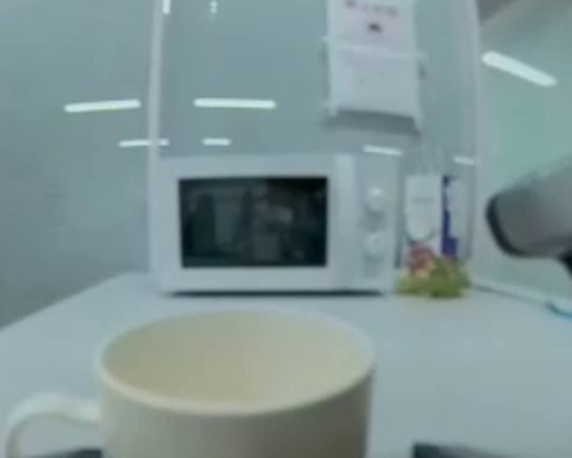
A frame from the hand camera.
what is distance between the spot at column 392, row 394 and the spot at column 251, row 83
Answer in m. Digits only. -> 0.948
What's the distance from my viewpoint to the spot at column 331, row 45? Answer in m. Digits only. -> 1.024
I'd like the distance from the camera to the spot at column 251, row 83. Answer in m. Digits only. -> 0.980
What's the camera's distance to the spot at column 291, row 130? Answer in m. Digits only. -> 1.003
